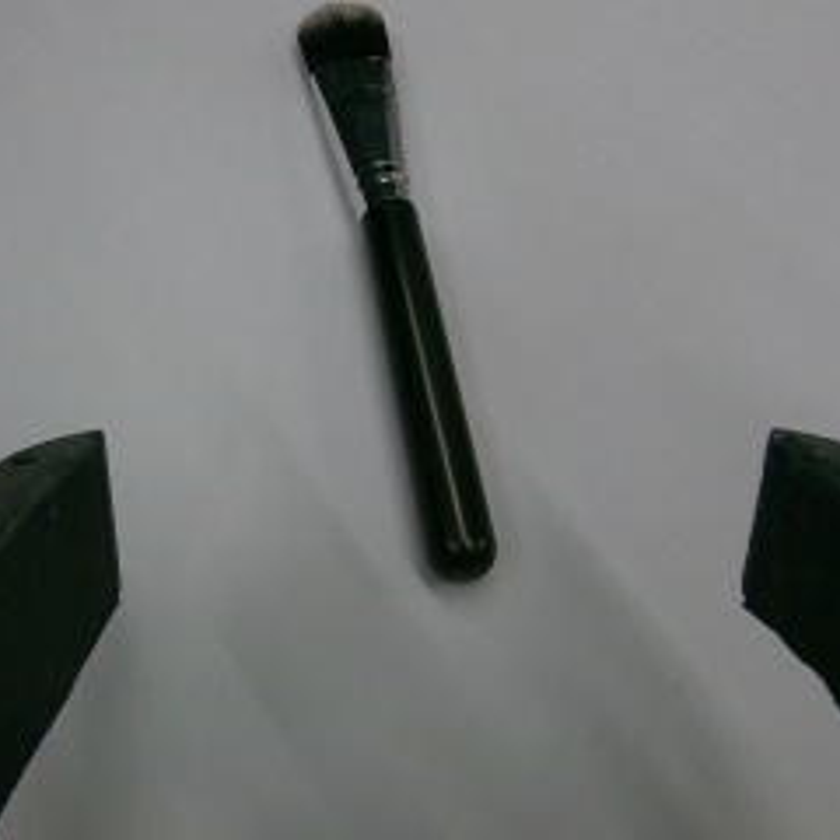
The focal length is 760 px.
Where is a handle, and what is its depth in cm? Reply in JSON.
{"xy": [435, 428], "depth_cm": 13.0}
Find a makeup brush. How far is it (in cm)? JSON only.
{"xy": [337, 43], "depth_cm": 17.4}
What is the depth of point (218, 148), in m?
0.167
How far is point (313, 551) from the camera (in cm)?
12.6
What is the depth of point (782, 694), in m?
0.121
